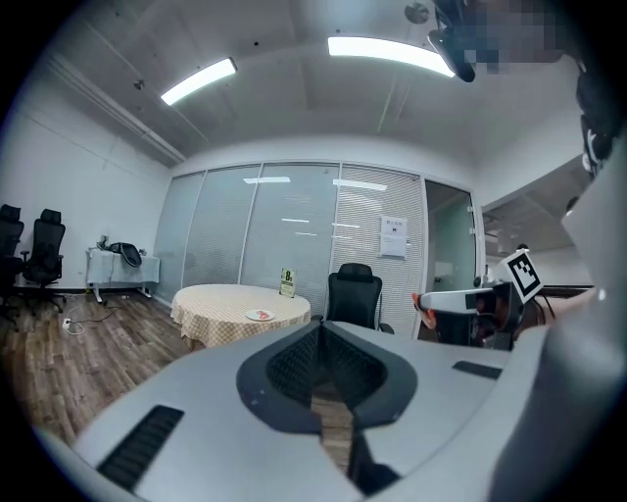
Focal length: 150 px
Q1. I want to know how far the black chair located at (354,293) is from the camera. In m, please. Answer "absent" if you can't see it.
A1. 1.35

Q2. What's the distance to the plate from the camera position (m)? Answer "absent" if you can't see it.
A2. 0.73

